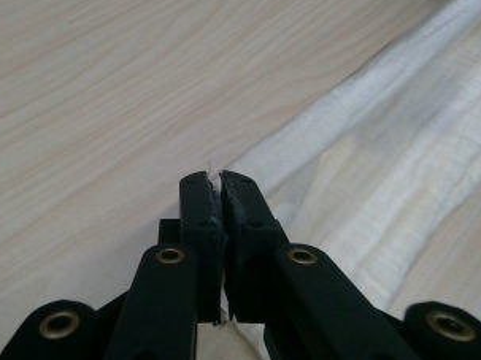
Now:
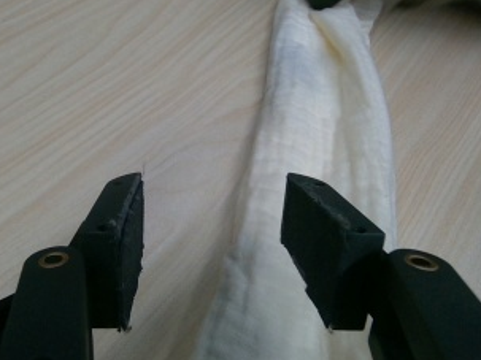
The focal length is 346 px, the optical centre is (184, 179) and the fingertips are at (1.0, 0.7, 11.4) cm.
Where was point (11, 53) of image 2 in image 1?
[78, 50]
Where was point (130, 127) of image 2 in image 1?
[181, 119]
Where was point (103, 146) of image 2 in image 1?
[156, 135]
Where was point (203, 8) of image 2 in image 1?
[254, 12]
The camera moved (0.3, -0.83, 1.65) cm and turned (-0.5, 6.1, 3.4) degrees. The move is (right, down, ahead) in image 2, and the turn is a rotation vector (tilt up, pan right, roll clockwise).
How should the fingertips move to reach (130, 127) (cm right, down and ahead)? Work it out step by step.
In image 1: (181, 119)
Lens distortion: small, but the point shifts too little to triangulate reliably
Depth ≈ 19.4 cm
Right of the camera = (x - centre x) × depth / focal length = (130 - 184) × 19.4 / 346 = -3.0 cm
Down from the camera = (y - centre y) × depth / focal length = (127 - 179) × 19.4 / 346 = -2.9 cm
From the fingertips = (right, down, depth) - fingertips = (-3.0, -2.9, 19.4) - (1.0, 0.7, 11.4) = (-4.0, -3.6, 8.0) cm
Would the fingertips close on that exact spot? no
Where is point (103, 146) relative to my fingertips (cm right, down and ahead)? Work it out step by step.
In image 1: (156, 135)
Lens distortion: small, but the point shifts too little to triangulate reliably
Depth ≈ 18.7 cm
Right of the camera = (x - centre x) × depth / focal length = (103 - 184) × 18.7 / 346 = -4.4 cm
Down from the camera = (y - centre y) × depth / focal length = (146 - 179) × 18.7 / 346 = -1.8 cm
From the fingertips = (right, down, depth) - fingertips = (-4.4, -1.8, 18.7) - (1.0, 0.7, 11.4) = (-5.4, -2.5, 7.3) cm
Would the fingertips close on that exact spot? no
